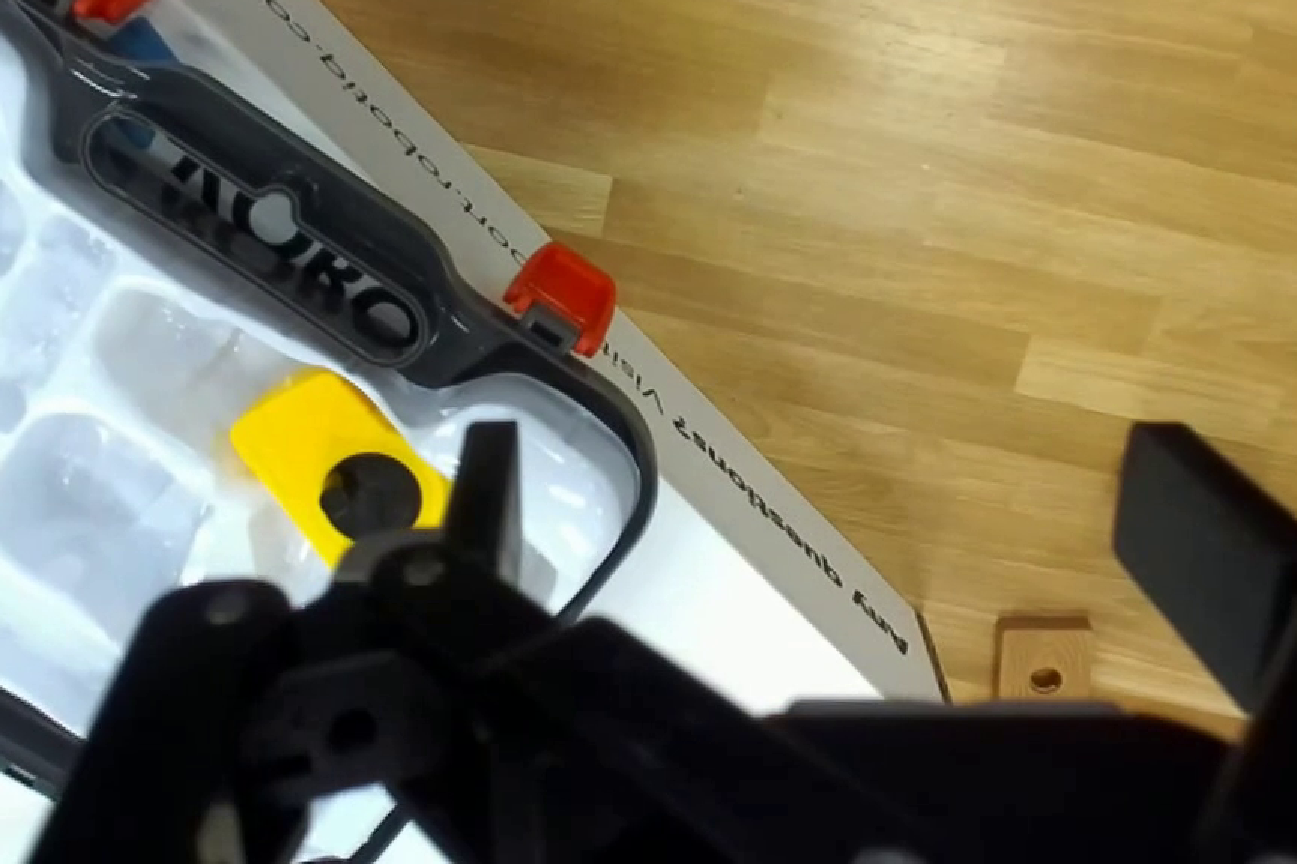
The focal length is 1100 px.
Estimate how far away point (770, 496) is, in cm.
45.7
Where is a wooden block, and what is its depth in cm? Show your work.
Location: (1043, 643)
Edge pixels: (995, 657), (1091, 657)
Span in pixels = 1091 − 995 = 96 px
Physical span ≈ 4.4 cm
Depth = focal length × physical span / span in pixels = 1100 × 4.4 / 96 = 50.4 cm
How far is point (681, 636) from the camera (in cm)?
39.5
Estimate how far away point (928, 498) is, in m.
0.492
